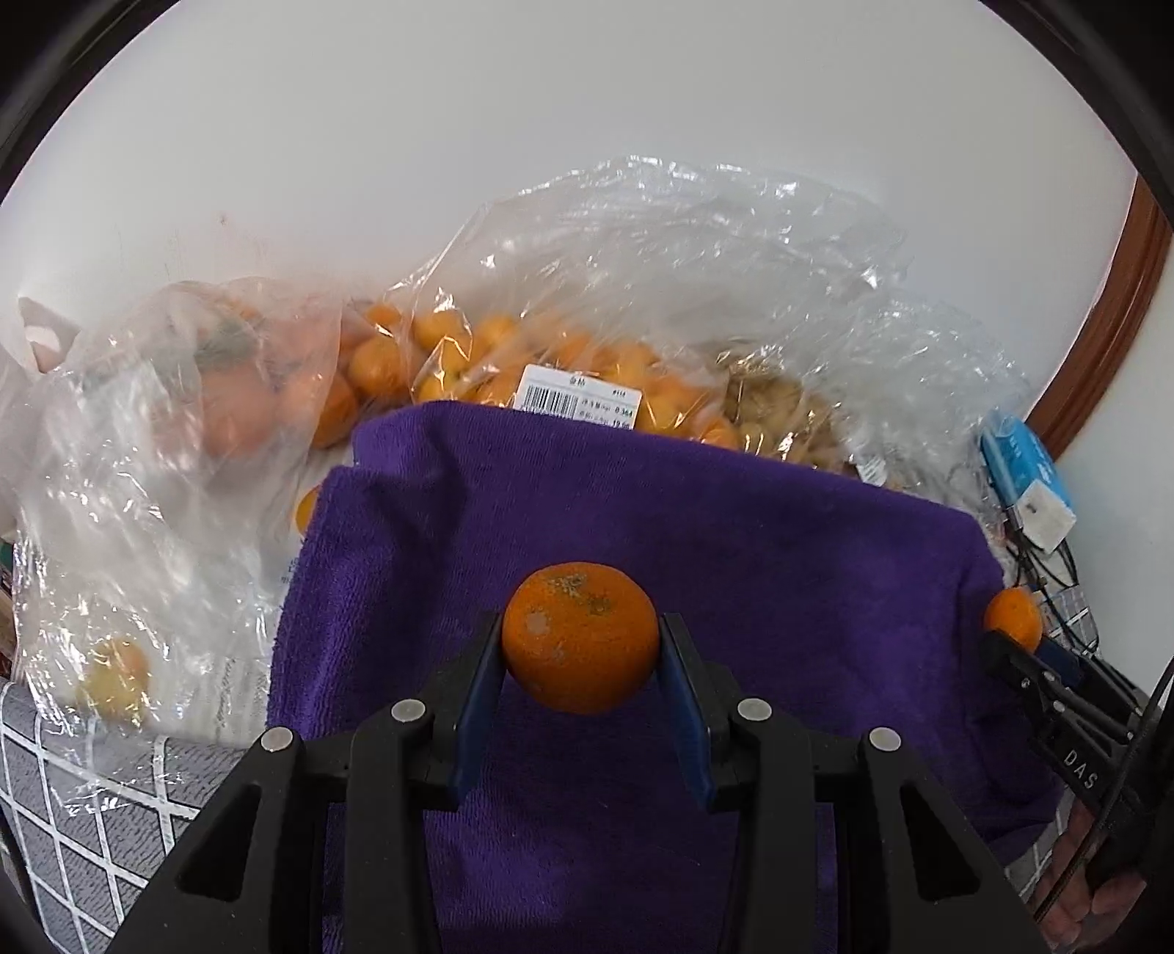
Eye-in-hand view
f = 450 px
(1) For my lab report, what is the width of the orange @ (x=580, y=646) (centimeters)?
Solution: 3.9 cm
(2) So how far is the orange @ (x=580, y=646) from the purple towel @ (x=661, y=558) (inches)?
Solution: 3.7 in
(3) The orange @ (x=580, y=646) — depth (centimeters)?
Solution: 9.9 cm
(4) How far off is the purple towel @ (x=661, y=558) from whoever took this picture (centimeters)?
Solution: 18.7 cm
